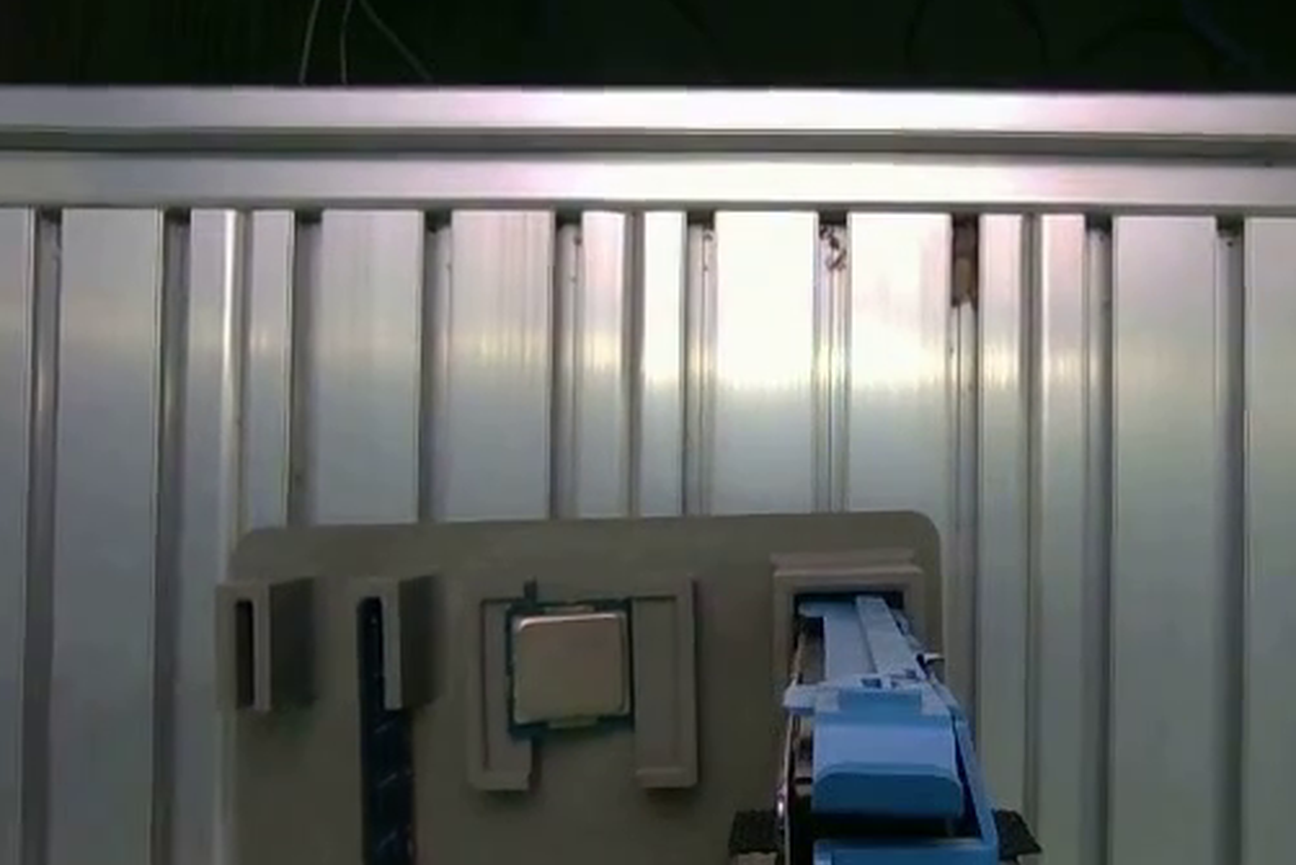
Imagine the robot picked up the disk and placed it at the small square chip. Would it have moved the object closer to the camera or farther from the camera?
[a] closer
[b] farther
[b]
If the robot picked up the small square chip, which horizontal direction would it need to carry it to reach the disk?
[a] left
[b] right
[b]
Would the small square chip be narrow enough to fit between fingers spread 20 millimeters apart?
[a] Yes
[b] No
[b]
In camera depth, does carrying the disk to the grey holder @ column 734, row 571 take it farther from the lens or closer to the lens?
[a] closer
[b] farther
[b]
